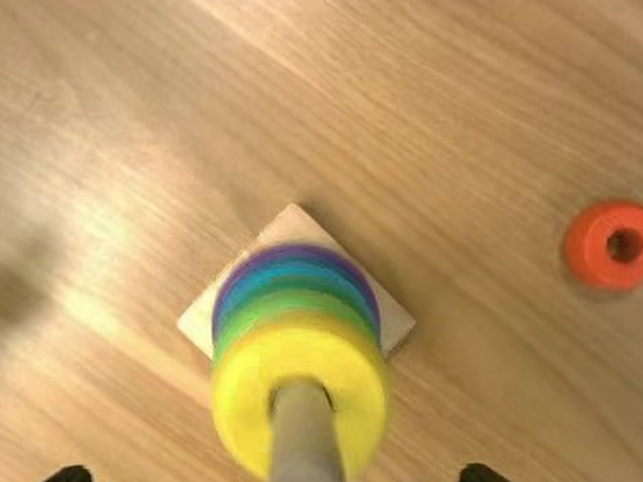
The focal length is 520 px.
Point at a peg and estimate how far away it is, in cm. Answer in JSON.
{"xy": [305, 469], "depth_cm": 9.2}
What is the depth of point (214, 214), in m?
0.268
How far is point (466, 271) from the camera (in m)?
0.267
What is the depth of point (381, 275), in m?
0.268
